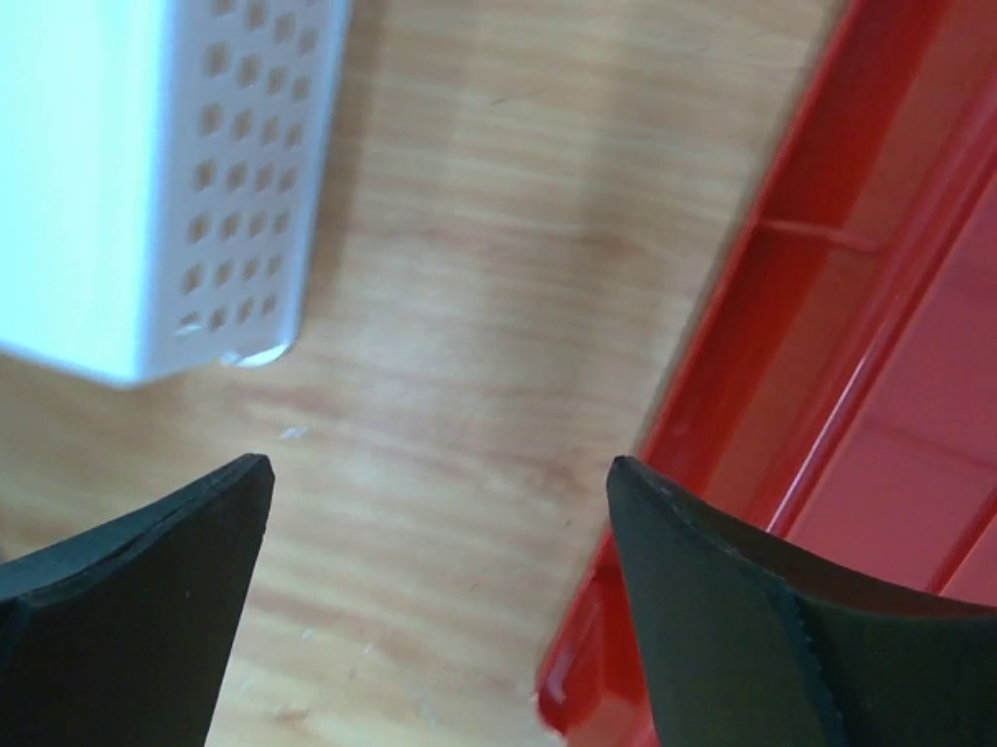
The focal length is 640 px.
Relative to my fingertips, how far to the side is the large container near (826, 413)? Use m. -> right 0.133 m
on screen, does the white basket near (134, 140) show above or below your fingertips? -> above
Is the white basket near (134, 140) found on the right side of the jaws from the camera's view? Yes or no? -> no
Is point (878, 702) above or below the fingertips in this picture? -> below
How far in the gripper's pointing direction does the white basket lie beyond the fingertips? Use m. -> around 0.065 m
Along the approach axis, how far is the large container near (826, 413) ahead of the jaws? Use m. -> around 0.056 m
